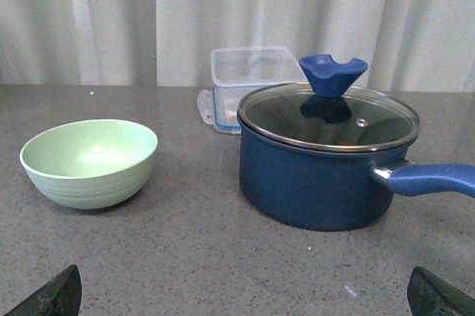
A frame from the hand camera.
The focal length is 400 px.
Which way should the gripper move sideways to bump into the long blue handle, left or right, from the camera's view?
right

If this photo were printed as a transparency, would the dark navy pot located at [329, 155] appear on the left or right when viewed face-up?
right

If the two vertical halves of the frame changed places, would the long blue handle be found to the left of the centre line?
yes

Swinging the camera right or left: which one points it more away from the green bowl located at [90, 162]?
right

